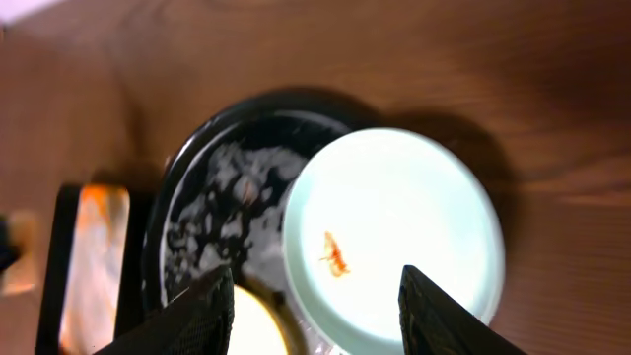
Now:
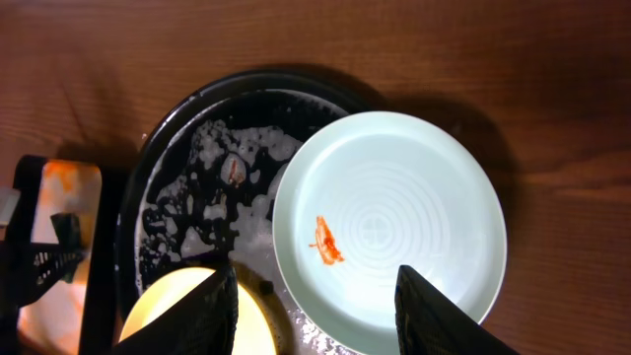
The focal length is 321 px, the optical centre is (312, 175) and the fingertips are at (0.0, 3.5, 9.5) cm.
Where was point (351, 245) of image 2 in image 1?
[357, 258]
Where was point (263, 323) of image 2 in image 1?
[276, 333]
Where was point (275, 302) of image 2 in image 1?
[288, 313]
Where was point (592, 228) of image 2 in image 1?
[594, 234]
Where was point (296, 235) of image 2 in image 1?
[305, 248]
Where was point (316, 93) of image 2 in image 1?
[320, 113]
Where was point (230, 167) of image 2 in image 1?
[244, 186]
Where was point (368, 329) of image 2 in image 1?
[376, 341]
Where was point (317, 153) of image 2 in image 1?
[322, 170]
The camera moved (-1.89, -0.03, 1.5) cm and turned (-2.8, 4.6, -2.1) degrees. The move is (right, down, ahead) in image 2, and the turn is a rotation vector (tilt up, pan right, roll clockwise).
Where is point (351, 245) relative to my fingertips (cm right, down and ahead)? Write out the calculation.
In image 1: (357, 258)
Lens distortion: small
Corrected for the turn = (357, 258) rotated by (2.8, -4.6, 2.1) degrees = (328, 242)
Parallax in x = 328 - 351 = -23 px
Pixels from centre = 328 - 312 = 16 px
Depth = (focal length * move right - pixels from centre * move ahead) / parallax = (321 * (-1.89) - 16 * 1.5) / (-23) = (-606.69 - 24) / (-23) = -630.69 / (-23) = 27.4 cm
Right of the camera = (x - centre x) * depth / focal length = (351 - 312) * 27.4 / 321 = 3.3 cm
Down from the camera = (y - centre y) * depth / focal length = (245 - 175) * 27.4 / 321 = 6.0 cm
From the fingertips = (right, down, depth) - fingertips = (3.3, 6.0, 27.4) - (0.0, 3.5, 9.5) = (3.3, 2.5, 17.9) cm
Would closing now pinch that exact spot? no
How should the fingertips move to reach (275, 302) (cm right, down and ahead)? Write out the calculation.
In image 1: (288, 313)
Lens distortion: small
Corrected for the turn = (288, 313) rotated by (2.8, -4.6, 2.1) degrees = (258, 295)
Parallax in x = 258 - 275 = -17 px
Pixels from centre = 258 - 312 = -54 px
Depth = (focal length * move right - pixels from centre * move ahead) / parallax = (321 * (-1.89) - (-54) * 1.5) / (-17) = (-606.69 - (-81)) / (-17) = -525.69 / (-17) = 30.9 cm
Right of the camera = (x - centre x) * depth / focal length = (275 - 312) * 30.9 / 321 = -3.6 cm
Down from the camera = (y - centre y) * depth / focal length = (302 - 175) * 30.9 / 321 = 12.2 cm
From the fingertips = (right, down, depth) - fingertips = (-3.6, 12.2, 30.9) - (0.0, 3.5, 9.5) = (-3.6, 8.7, 21.4) cm
Would closing now pinch that exact spot? no
